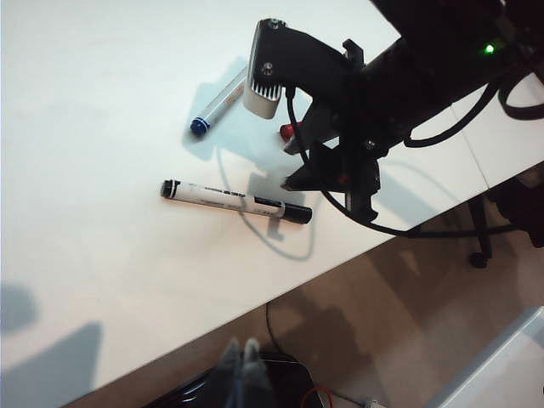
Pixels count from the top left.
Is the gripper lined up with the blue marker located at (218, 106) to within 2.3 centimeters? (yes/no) no
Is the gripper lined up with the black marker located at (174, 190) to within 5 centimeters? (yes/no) no
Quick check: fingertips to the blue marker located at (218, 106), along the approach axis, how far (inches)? 12.1 inches
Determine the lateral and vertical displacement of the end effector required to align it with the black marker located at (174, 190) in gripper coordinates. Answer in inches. left by 3.2 inches, then down by 2.7 inches
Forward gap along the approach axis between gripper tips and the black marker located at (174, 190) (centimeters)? 22.4 centimeters
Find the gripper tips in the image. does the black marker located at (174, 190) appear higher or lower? higher
